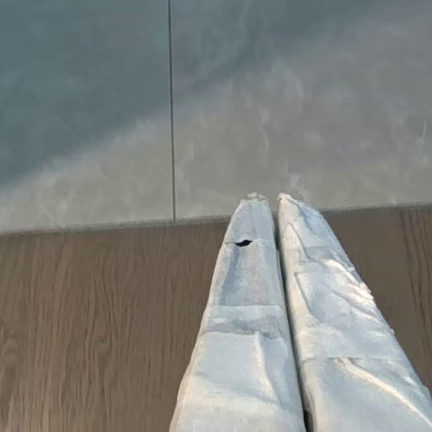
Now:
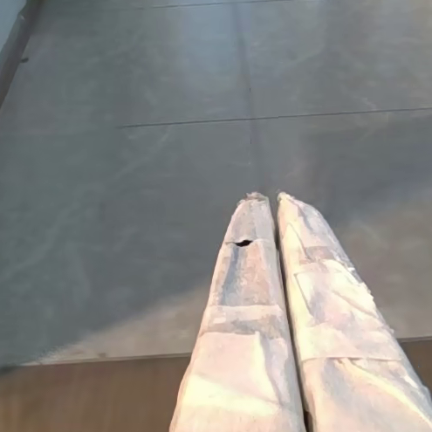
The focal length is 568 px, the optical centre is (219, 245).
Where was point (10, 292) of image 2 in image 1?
out of view
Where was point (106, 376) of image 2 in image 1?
out of view
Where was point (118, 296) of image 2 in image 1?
out of view
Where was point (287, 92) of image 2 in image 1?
out of view
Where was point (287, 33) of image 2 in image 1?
out of view
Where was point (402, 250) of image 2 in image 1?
[325, 102]
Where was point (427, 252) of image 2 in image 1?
[353, 106]
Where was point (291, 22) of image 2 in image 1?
out of view
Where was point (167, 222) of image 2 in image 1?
[54, 65]
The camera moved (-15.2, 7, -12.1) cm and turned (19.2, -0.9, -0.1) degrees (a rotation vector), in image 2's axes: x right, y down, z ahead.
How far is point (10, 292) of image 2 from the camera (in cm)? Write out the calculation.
Match in image 1: out of view, so can't triangulate
Depth ≈ 98.0 cm
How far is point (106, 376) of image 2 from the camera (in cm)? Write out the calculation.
Match in image 1: out of view, so can't triangulate
Depth ≈ 86.2 cm
